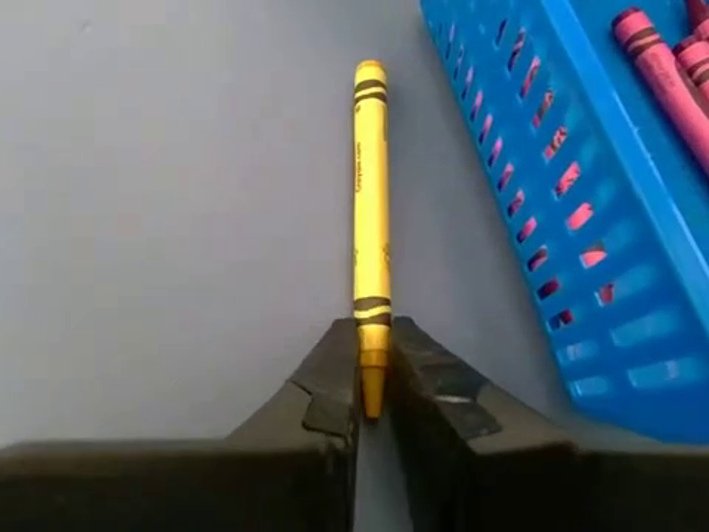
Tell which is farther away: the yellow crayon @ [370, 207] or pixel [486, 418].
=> The yellow crayon @ [370, 207].
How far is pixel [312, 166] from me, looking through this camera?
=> 117 mm.
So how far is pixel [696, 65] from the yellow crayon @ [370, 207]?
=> 97 mm.
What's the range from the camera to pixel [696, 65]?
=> 130 mm.
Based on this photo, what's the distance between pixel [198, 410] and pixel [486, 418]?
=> 60 mm.
